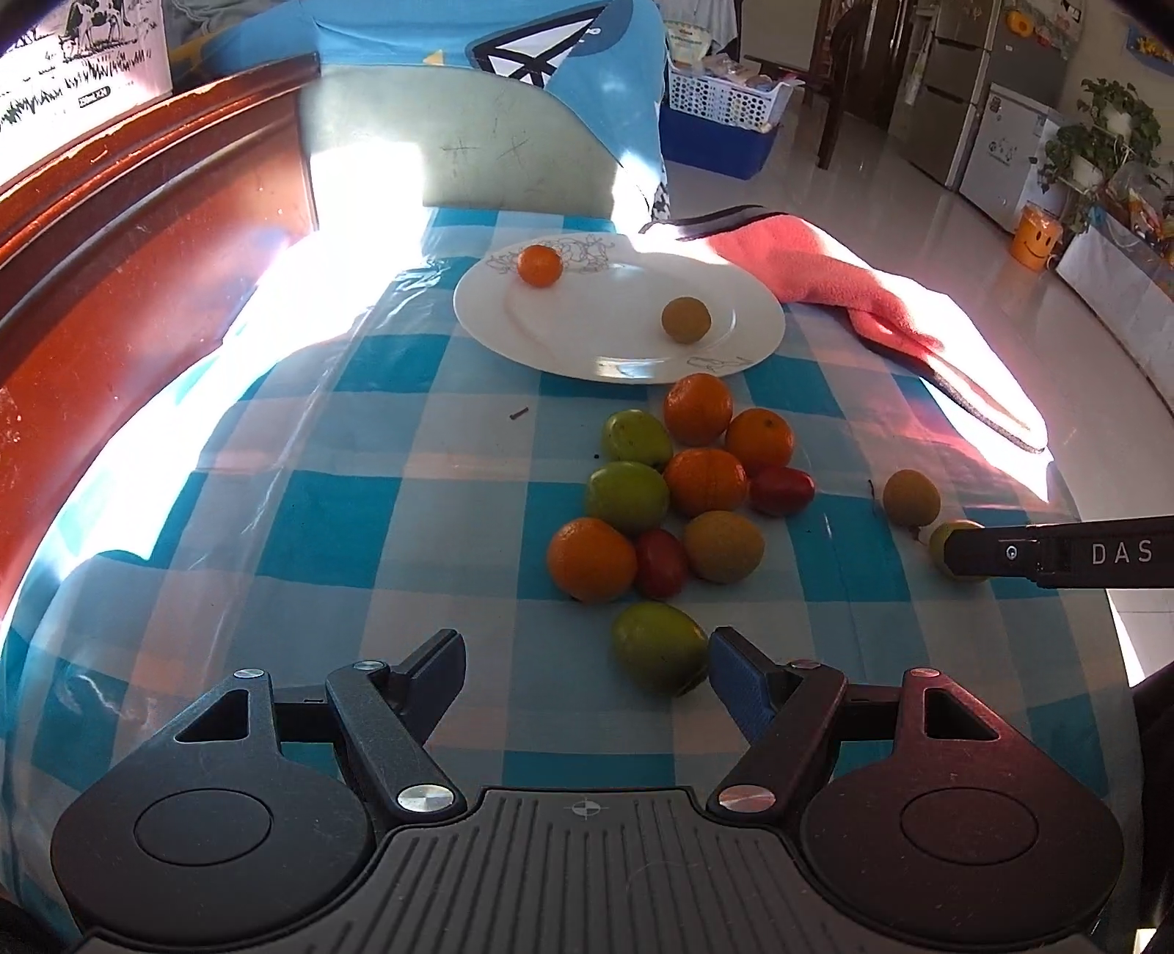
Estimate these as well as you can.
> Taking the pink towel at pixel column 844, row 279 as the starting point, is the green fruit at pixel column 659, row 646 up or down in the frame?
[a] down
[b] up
[a] down
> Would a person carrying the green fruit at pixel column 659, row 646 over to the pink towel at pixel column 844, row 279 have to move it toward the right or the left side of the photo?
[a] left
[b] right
[b] right
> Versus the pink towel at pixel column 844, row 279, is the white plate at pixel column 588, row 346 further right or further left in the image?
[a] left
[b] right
[a] left
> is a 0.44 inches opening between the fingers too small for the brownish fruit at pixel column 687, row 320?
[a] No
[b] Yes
[b] Yes
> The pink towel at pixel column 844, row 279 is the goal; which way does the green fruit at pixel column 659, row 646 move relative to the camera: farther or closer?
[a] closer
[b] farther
[b] farther
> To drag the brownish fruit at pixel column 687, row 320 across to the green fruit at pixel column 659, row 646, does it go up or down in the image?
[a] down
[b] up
[a] down
